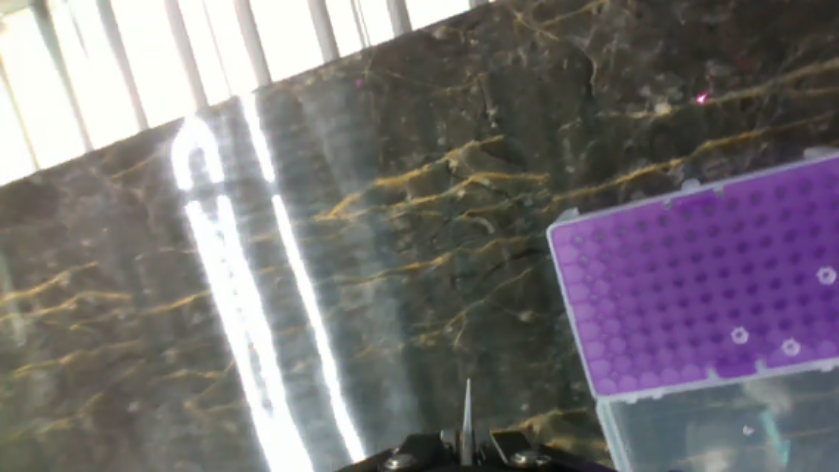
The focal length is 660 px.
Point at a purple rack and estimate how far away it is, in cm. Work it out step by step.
Location: (723, 278)
Opposite edges: (702, 188), (744, 376)
Size in the image = sqrt((744 - 702)^2 + (376 - 188)^2) = 193 px
Real size: about 8.1 cm
Distance = focal length * real size / size in the image = 660 * 8.1 / 193 = 27.7 cm
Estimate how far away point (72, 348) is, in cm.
41.3
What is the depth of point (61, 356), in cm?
41.7
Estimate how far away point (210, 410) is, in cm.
40.1
